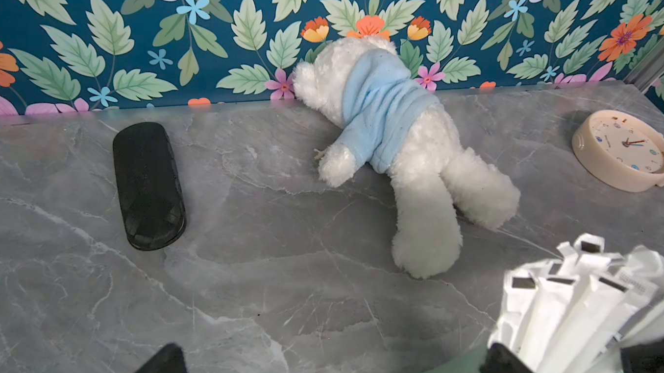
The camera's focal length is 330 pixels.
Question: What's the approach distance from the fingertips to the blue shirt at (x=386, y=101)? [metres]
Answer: 0.307

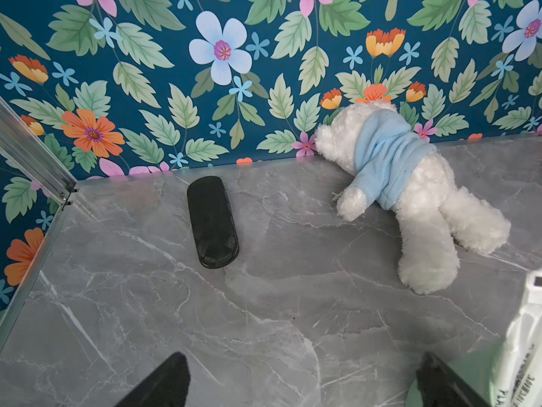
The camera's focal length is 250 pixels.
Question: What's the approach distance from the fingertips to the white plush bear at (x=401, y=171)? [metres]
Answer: 0.274

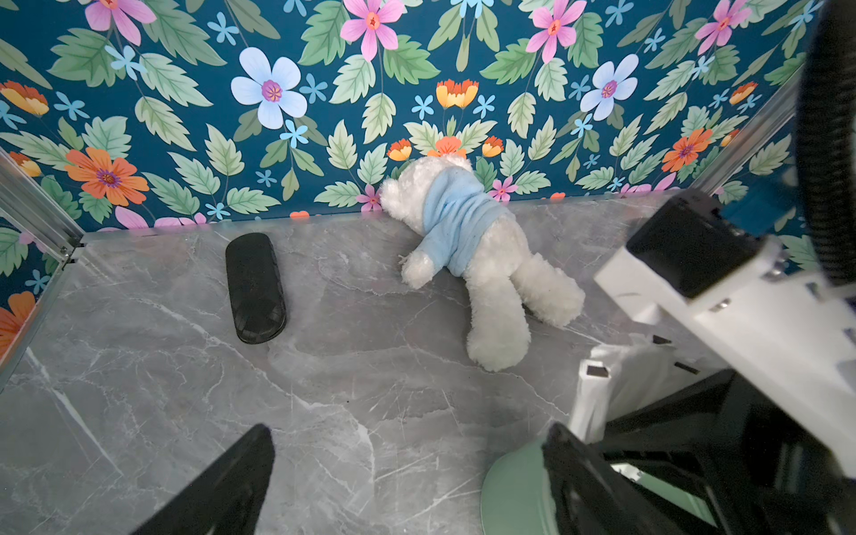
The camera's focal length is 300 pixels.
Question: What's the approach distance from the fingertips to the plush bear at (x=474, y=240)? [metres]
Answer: 0.284

